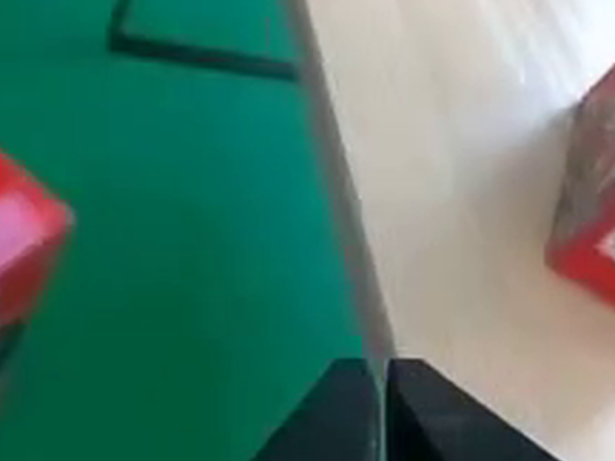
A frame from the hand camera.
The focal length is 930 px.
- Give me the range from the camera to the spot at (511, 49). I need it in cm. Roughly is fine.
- Its depth is about 26 centimeters.
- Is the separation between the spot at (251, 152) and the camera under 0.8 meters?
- Yes
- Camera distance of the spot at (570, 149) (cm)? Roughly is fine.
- Somewhere near 25 centimeters.
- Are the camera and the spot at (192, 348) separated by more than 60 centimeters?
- No
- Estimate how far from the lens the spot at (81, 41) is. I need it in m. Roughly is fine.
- Its depth is about 0.39 meters.
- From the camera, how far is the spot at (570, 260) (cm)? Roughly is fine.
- 22 centimeters, roughly.
